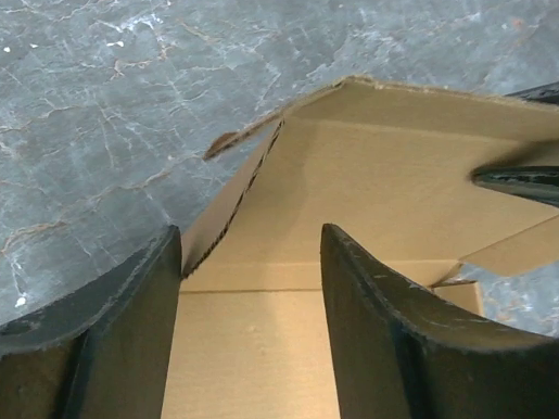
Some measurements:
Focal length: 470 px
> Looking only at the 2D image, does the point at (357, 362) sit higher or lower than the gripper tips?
lower
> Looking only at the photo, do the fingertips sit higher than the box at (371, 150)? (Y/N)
N
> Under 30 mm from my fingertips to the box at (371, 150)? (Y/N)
N
